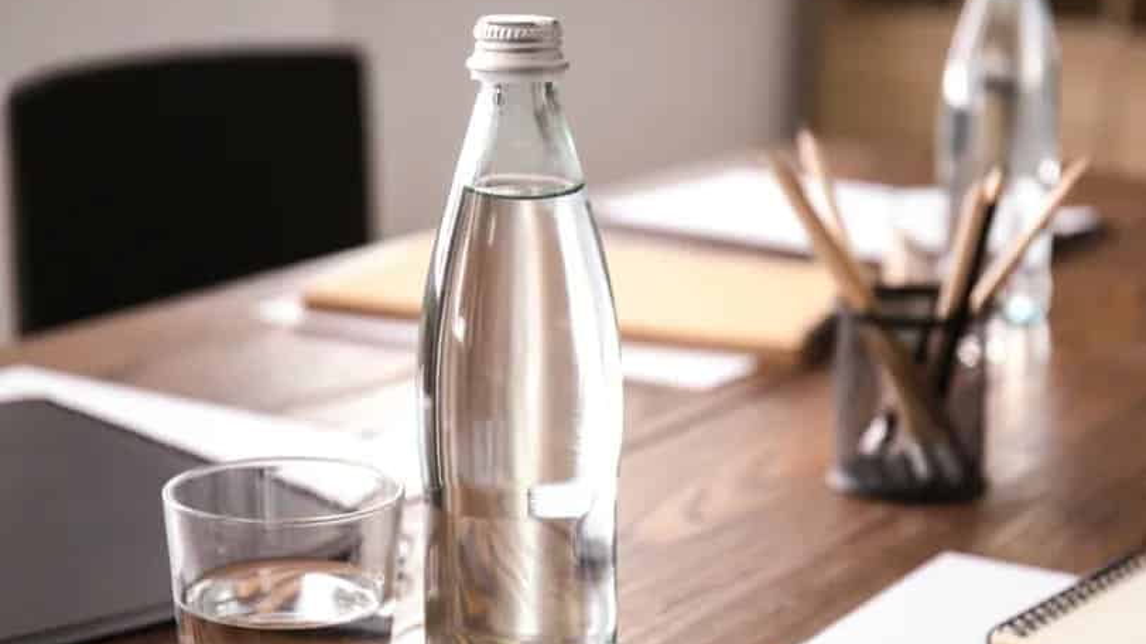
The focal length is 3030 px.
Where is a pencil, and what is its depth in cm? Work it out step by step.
Pixel: (864, 305)
Opposite edges: (773, 156), (954, 472)
Apparent size = √((954 − 773)² + (472 − 156)²) = 364 px
True size ≈ 15.9 cm
Distance from the camera = focal length × true size ÷ apparent size = 3030 × 15.9 ÷ 364 = 132.4 cm
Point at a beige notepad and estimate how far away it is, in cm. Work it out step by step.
Pixel: (642, 293)
Opposite edges: (315, 280), (833, 301)
Apparent size = √((833 − 315)² + (301 − 280)²) = 518 px
True size ≈ 28.1 cm
Distance from the camera = focal length × true size ÷ apparent size = 3030 × 28.1 ÷ 518 = 164.4 cm
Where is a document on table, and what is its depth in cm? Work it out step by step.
Pixel: (776, 221)
Opposite edges: (594, 204), (1098, 225)
Apparent size = √((1098 − 594)² + (225 − 204)²) = 504 px
True size ≈ 32.3 cm
Distance from the camera = focal length × true size ÷ apparent size = 3030 × 32.3 ÷ 504 = 194.2 cm
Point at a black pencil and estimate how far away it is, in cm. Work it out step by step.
Pixel: (970, 277)
Opposite edges: (938, 398), (998, 167)
Apparent size = √((998 − 938)² + (398 − 167)²) = 239 px
True size ≈ 10.4 cm
Distance from the camera = focal length × true size ÷ apparent size = 3030 × 10.4 ÷ 239 = 131.8 cm
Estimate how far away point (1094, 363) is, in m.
1.585
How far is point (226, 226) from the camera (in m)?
1.953
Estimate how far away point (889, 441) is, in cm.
134.0
